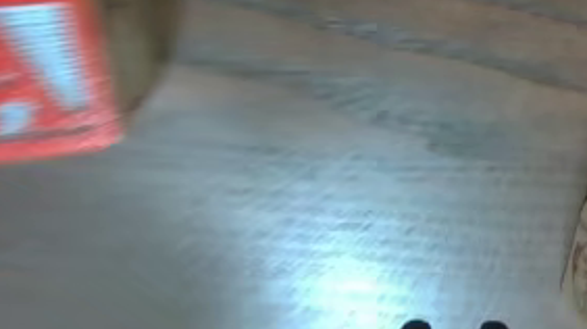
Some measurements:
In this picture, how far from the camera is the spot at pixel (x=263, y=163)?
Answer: Approx. 16.0 centimeters
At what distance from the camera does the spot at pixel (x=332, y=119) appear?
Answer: Approx. 15.4 centimeters
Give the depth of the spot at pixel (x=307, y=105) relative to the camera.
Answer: Approx. 15.3 centimeters
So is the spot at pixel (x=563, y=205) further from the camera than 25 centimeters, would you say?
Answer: No
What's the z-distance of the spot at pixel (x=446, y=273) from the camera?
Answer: Approx. 17.0 centimeters
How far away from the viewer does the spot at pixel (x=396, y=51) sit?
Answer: Approx. 14.6 centimeters
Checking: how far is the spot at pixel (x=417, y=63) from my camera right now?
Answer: Approx. 14.7 centimeters
